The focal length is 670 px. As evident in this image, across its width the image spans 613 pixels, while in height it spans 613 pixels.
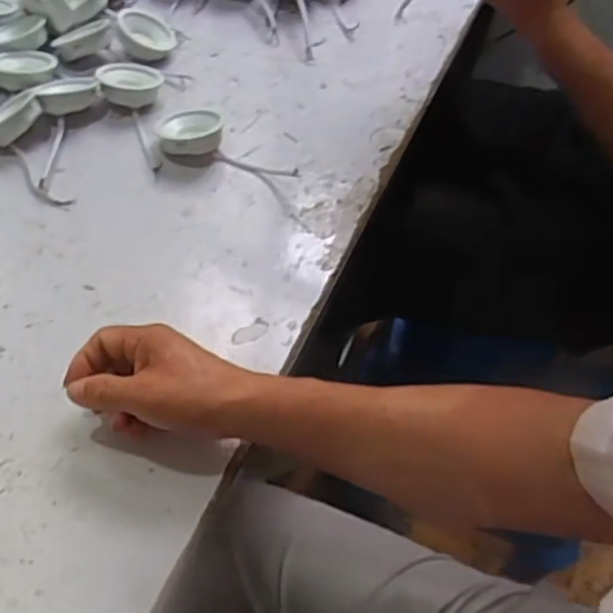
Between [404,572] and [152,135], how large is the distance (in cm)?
45.9

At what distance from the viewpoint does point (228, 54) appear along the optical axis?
787mm

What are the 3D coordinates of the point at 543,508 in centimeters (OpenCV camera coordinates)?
(13.1, 11.5, 42.0)

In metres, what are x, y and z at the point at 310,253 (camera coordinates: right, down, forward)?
(-0.001, -0.047, 0.604)

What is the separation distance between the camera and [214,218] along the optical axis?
24.20 inches

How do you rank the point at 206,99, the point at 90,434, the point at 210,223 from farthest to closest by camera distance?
the point at 206,99 → the point at 210,223 → the point at 90,434

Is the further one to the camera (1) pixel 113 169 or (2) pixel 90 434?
(1) pixel 113 169

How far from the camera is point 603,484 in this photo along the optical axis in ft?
1.263

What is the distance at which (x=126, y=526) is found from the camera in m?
0.436

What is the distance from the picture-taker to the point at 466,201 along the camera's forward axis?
2.689 feet

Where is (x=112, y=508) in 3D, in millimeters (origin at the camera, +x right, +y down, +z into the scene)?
(-132, 136, 441)

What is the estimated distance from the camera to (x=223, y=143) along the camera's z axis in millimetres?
676

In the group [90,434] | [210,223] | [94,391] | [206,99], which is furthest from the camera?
[206,99]

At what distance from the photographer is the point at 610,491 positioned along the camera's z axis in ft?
1.249

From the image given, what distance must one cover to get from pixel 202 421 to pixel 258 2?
0.628 meters

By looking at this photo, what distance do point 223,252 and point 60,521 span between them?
0.265 meters

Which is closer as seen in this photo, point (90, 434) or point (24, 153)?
point (90, 434)

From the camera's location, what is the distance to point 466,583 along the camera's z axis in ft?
1.850

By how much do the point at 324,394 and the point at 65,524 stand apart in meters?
0.191

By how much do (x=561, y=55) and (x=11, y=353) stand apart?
0.515 m

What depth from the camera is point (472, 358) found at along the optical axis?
0.847 metres

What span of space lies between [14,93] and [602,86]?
554 millimetres
